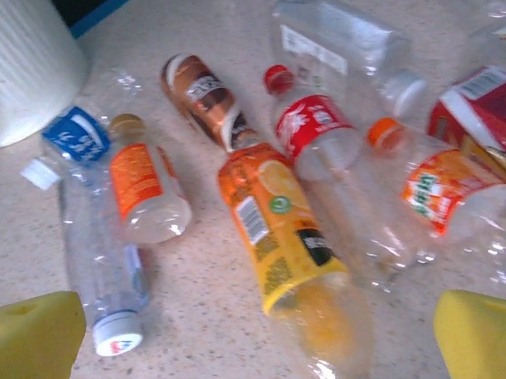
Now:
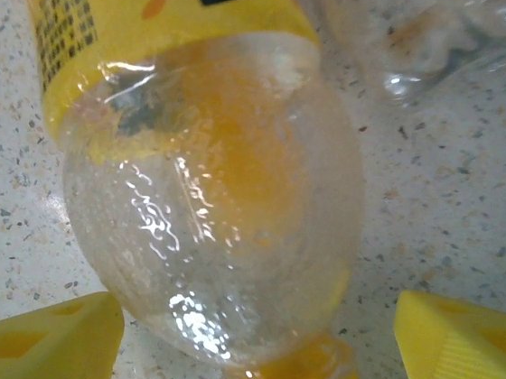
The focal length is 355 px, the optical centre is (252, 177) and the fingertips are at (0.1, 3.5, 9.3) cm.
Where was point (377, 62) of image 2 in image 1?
[371, 277]
